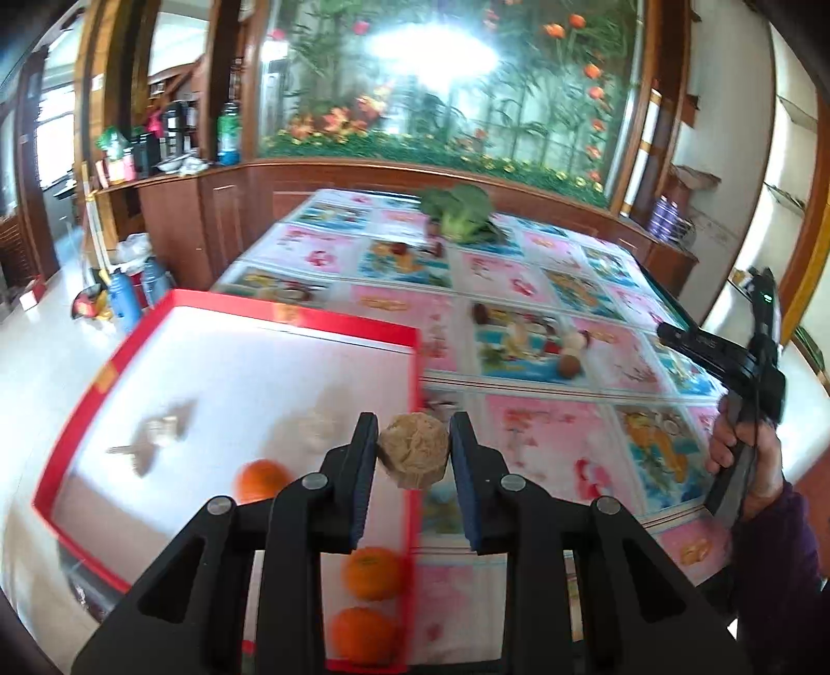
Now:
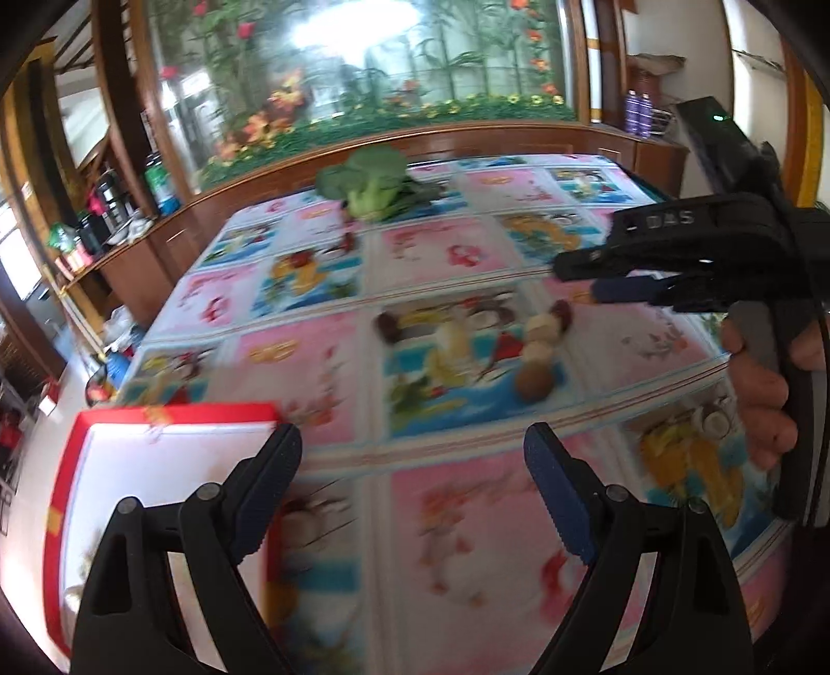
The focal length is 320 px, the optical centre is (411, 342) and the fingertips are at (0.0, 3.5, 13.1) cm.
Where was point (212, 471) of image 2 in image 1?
[347, 370]
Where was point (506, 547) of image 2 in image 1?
[555, 447]
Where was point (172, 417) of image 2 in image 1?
[307, 319]
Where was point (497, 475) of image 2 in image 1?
[548, 409]
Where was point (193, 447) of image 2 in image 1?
[323, 349]
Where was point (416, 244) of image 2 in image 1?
[488, 269]
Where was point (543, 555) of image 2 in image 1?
[575, 457]
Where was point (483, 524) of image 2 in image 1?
[542, 433]
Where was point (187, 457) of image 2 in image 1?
[314, 354]
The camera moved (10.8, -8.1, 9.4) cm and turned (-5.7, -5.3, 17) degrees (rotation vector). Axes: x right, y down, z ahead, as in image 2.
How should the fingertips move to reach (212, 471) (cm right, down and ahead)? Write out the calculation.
Same point in image 1: (347, 370)
Lens distortion: too large to triangulate
Depth by eye ~ 17.6 cm
Right of the camera ~ -13.7 cm
Down from the camera ~ 8.9 cm
Offset = (right, down, depth) - fingertips = (-13.7, 8.9, 17.6) - (0.0, 3.5, 13.1) = (-13.7, 5.4, 4.5) cm
Would the fingertips close on that exact spot? no
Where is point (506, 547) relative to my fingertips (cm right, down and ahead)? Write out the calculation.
Same point in image 1: (555, 447)
Lens distortion: too large to triangulate
Depth by eye ~ 13.3 cm
Right of the camera ~ 4.8 cm
Down from the camera ~ 10.4 cm
Offset = (right, down, depth) - fingertips = (4.8, 10.4, 13.3) - (0.0, 3.5, 13.1) = (4.8, 6.9, 0.2) cm
Would the fingertips close on that exact spot? no
